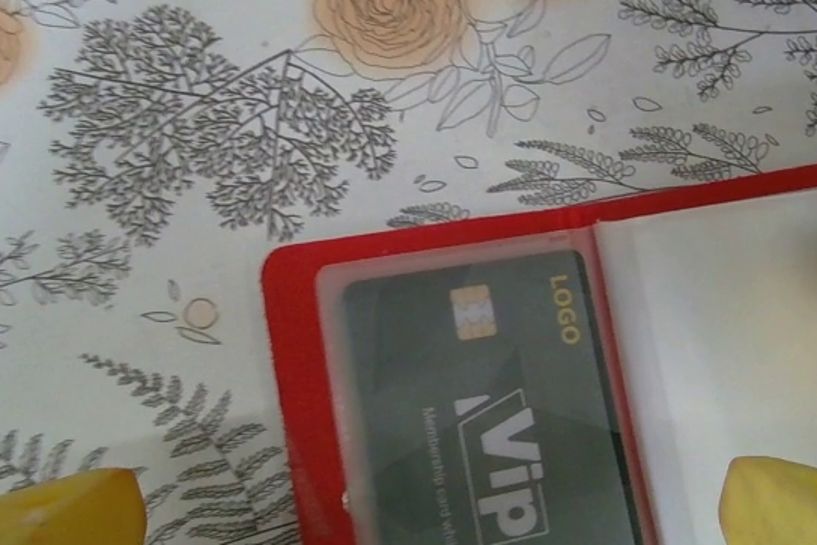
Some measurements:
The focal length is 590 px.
How much reach is still needed along the approach axis to get level with the dark-banded card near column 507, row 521 (centimetres)? Leave out the unit.
Answer: 2.0
Lateral offset direction of the dark-banded card relative to the TCP: left or right?
Answer: right
